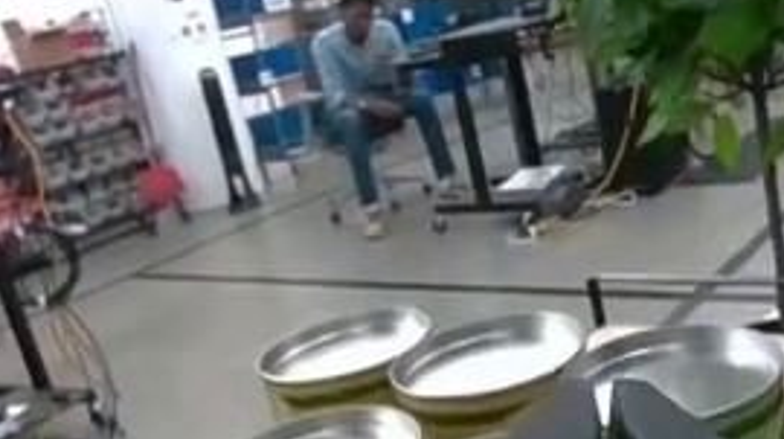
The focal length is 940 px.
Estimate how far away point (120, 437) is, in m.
3.086
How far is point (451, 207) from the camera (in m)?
4.566
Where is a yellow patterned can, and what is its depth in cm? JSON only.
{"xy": [480, 373], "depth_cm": 30.8}
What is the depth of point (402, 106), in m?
4.689
